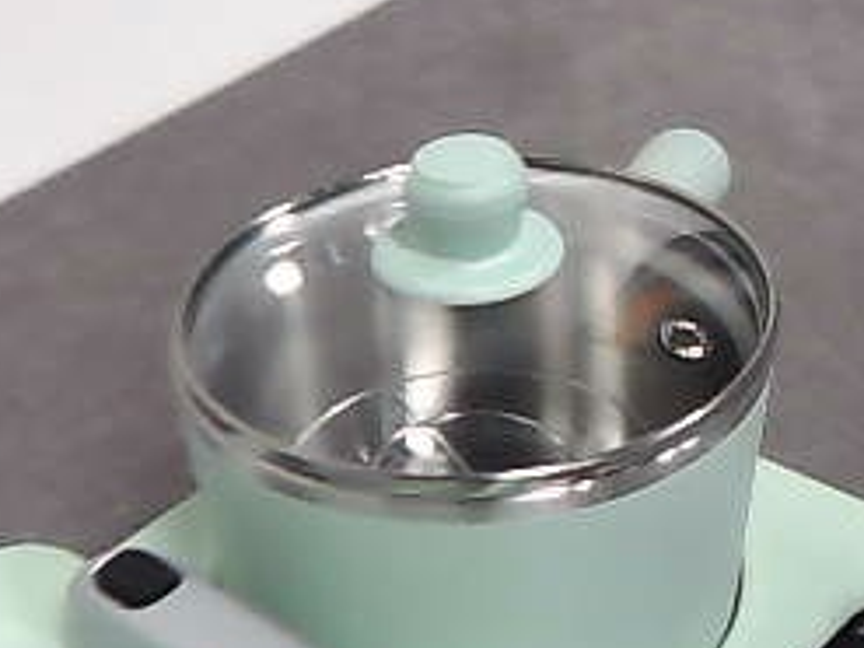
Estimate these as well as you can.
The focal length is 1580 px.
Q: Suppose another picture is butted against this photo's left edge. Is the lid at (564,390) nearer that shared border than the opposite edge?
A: No
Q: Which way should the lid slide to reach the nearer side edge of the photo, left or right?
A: Right
